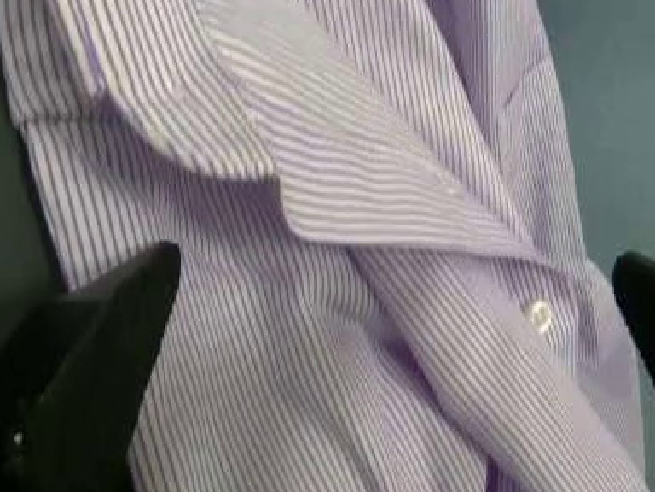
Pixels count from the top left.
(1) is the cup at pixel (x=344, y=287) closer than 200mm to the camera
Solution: not visible
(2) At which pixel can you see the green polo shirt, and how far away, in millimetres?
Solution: not in frame
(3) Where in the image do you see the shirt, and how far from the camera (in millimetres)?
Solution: (x=372, y=351), 163mm
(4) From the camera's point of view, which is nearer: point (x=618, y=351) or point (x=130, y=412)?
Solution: point (x=130, y=412)
